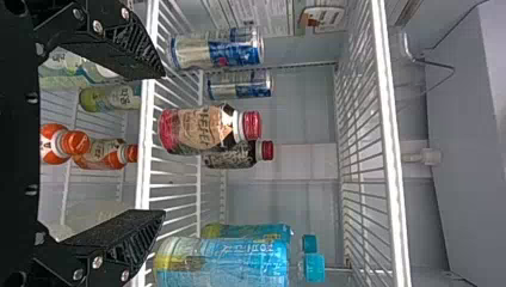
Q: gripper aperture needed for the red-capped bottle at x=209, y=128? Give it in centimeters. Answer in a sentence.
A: In reality, the red-capped bottle at x=209, y=128 is 5.4 centimeters wide.
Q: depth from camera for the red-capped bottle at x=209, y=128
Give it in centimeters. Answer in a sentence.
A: The z-distance from the camera to the red-capped bottle at x=209, y=128 is 31.7 centimeters.
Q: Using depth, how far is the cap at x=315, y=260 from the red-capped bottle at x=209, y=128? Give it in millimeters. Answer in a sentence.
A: distance from the cap at x=315, y=260 to the red-capped bottle at x=209, y=128 is roughly 203 millimeters
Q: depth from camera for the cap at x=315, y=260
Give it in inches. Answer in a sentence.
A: Seen from the camera, the cap at x=315, y=260 lies at a depth of 12.1 inches.
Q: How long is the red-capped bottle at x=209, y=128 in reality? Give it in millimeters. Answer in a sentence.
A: The longest visible dimension of the red-capped bottle at x=209, y=128 is 129 millimeters.
